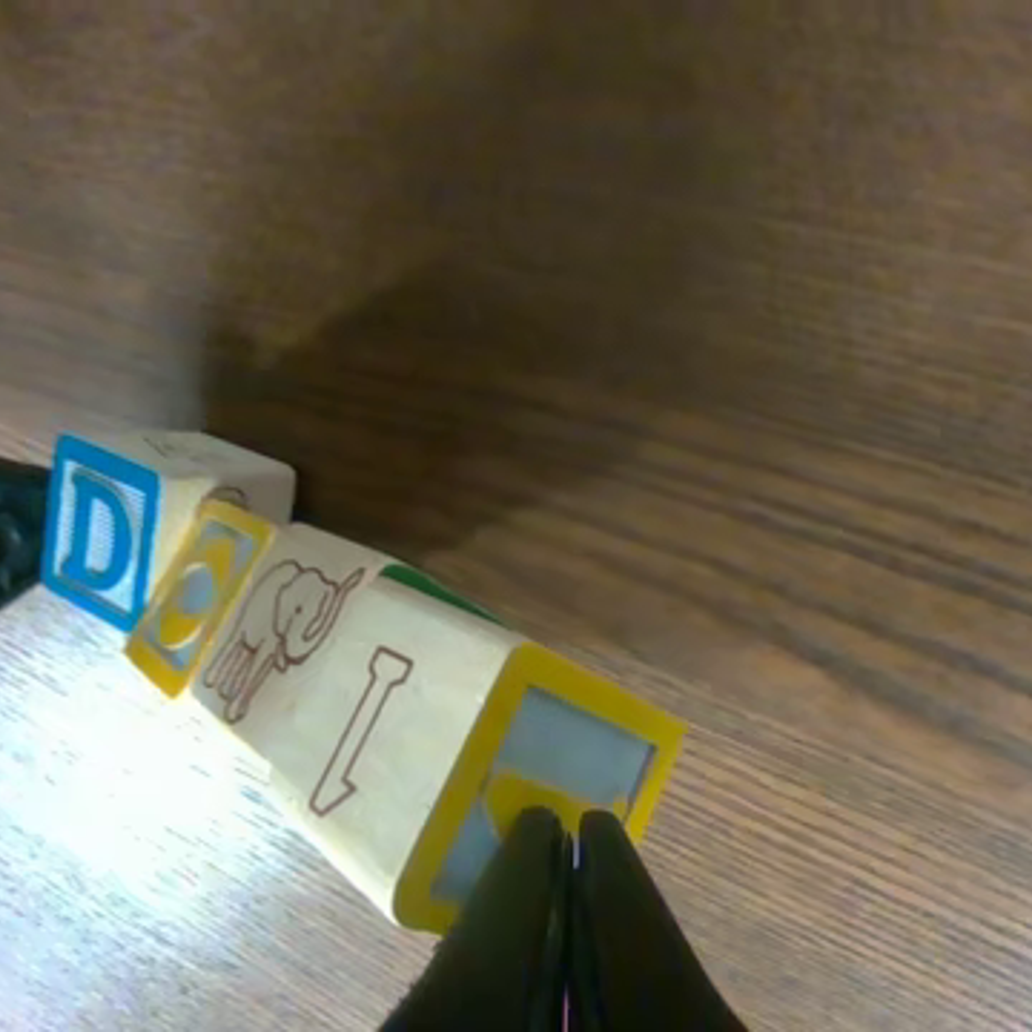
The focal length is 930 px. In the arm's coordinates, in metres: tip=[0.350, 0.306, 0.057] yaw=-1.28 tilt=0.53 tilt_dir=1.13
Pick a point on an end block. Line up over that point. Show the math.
End block: at (402, 752)
Spot straight below the gripper: (713, 696)
Offset right in the picture ≈ -0.016 m
Offset up in the picture ≈ 0.010 m, ignoring height (the point only appears below the landing spot because of the viewpoint)
Picture right, in the arm's axes = (cos(yaw), sin(yaw)) = (cos(-1.28), sin(-1.28)) = (0.287, -0.958)
Picture up, in the arm's axes = (-sin(yaw), cos(yaw)) = (0.958, 0.287)
Move = offset right · picture right + offset up · picture up = -0.016 · (0.287, -0.958) + 0.010 · (0.958, 0.287) = (0.005, 0.018) m
New position = tip + move = (0.350, 0.306) + (0.005, 0.018) = (0.355, 0.324) m
Distance to move = √(0.005² + 0.018²) = 0.019 m
Lined up to begin with (within 0.02 m)? 0.019 < 0.02, so yes
